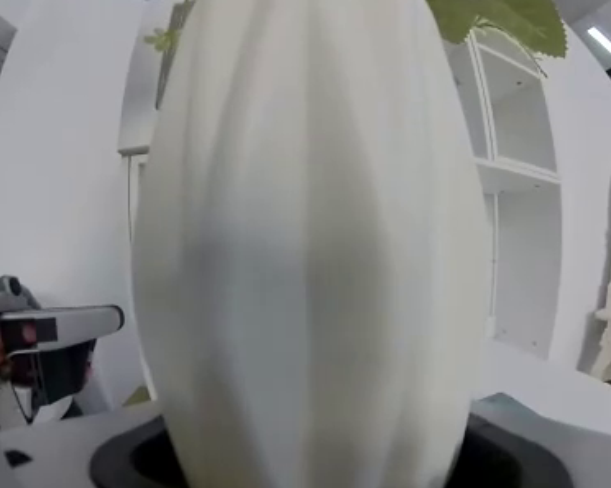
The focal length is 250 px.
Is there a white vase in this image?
Yes.
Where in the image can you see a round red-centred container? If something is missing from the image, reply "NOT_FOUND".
NOT_FOUND
